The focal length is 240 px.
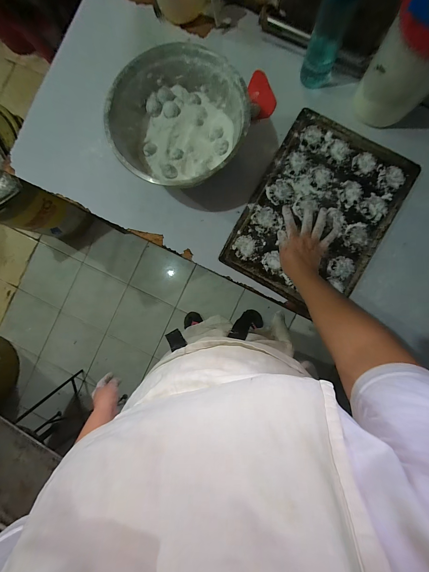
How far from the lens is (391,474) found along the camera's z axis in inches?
5.94

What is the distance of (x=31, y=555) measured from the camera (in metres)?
0.14

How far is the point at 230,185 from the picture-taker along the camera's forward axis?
2.046ft

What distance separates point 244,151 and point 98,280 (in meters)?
1.13

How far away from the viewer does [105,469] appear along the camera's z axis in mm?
185

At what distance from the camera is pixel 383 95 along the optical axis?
1.757 feet

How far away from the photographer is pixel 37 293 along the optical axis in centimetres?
140.1

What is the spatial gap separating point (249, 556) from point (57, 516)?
12.5cm

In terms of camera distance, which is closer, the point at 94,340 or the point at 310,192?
the point at 310,192

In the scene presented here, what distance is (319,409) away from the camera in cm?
19.6

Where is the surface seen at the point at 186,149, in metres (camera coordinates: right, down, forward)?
(-0.066, -0.328, 0.585)

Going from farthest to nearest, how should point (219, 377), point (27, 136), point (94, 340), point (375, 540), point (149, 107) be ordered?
point (94, 340)
point (27, 136)
point (149, 107)
point (219, 377)
point (375, 540)

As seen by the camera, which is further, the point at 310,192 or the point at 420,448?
the point at 310,192

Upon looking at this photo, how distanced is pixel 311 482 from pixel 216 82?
0.72 metres

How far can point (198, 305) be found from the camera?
135.2cm

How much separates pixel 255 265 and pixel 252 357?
0.33 m

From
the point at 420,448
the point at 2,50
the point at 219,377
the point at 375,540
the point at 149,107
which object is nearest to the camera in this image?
the point at 375,540

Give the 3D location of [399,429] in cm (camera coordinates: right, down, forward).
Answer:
(15.7, 12.2, 20.6)

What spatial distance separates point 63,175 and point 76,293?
2.921 ft

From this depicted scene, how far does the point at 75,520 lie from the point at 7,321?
164.6cm

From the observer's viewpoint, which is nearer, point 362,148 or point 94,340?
point 362,148

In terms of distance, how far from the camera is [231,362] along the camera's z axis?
0.32 metres

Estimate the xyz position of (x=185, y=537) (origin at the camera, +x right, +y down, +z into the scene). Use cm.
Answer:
(-1.7, 15.2, 14.7)
